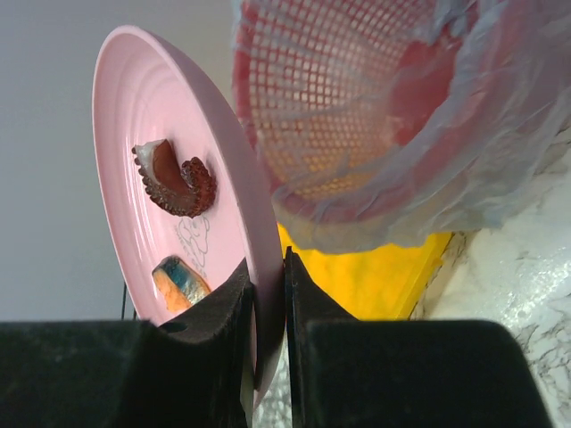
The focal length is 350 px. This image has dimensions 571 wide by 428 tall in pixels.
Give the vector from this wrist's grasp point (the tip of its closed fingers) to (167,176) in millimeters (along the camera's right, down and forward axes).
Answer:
(-57, -40, 33)

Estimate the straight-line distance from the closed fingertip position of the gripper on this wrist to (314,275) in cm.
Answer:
44.8

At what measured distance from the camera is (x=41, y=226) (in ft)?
1.777

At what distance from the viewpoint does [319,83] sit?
1.193 feet

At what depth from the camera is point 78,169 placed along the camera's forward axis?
0.518m

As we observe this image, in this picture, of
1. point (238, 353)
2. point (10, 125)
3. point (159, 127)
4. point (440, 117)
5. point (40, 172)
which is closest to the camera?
point (238, 353)

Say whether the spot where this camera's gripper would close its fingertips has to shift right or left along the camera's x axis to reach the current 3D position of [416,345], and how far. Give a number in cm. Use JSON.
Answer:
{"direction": "right", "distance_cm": 1.8}

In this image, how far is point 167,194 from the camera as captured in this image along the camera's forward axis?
0.178 metres

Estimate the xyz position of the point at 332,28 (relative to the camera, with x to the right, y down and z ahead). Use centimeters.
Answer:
(4.4, -18.7, 34.8)

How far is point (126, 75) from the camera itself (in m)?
0.185

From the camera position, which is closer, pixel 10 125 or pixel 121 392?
pixel 121 392

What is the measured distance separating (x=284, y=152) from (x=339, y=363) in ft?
0.986

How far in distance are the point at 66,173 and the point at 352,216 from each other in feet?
1.559

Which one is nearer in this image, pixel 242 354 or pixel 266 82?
pixel 242 354

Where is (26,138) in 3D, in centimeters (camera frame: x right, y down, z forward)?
(-34.5, -10.2, 45.6)

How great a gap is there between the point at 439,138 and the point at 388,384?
16.0 centimetres

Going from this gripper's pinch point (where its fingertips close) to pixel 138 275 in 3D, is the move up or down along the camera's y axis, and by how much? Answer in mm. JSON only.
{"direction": "down", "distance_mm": 25}

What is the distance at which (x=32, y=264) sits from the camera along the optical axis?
573mm

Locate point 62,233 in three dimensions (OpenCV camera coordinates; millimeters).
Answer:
(-369, 28, 567)

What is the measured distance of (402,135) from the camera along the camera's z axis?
1.318 ft

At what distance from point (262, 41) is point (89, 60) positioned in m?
0.254

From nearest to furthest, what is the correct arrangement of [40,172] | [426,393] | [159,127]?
1. [426,393]
2. [159,127]
3. [40,172]

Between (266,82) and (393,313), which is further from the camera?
(393,313)

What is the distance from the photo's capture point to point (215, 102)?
0.115 metres

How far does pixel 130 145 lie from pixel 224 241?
0.356ft

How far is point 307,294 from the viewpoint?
98mm

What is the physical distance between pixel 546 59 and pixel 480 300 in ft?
0.941
